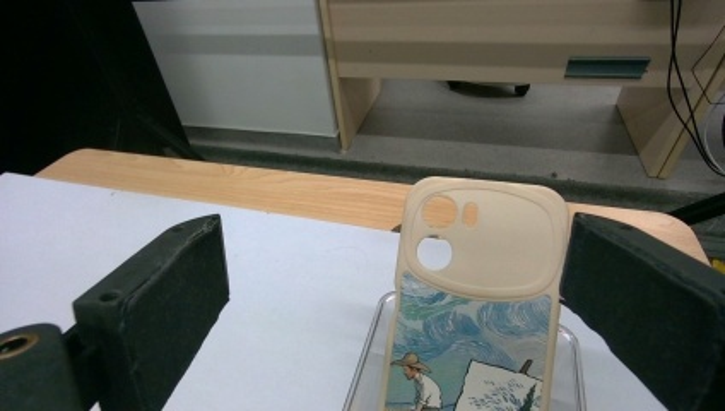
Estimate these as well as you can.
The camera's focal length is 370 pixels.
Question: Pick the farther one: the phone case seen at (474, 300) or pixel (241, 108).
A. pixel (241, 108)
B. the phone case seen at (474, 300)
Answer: A

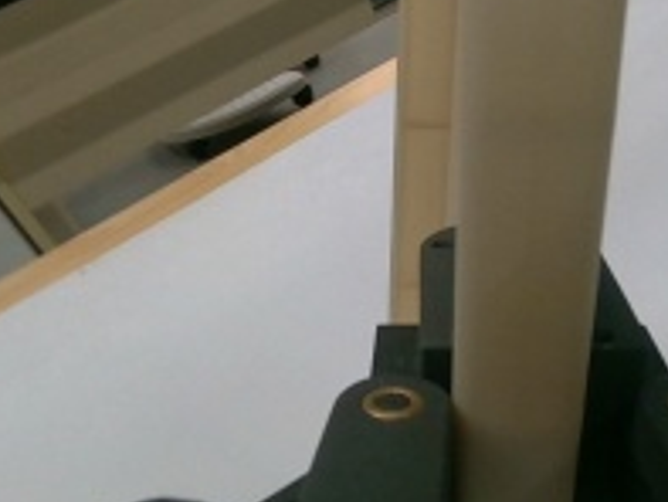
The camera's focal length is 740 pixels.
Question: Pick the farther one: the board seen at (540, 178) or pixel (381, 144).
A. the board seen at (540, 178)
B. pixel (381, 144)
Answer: B

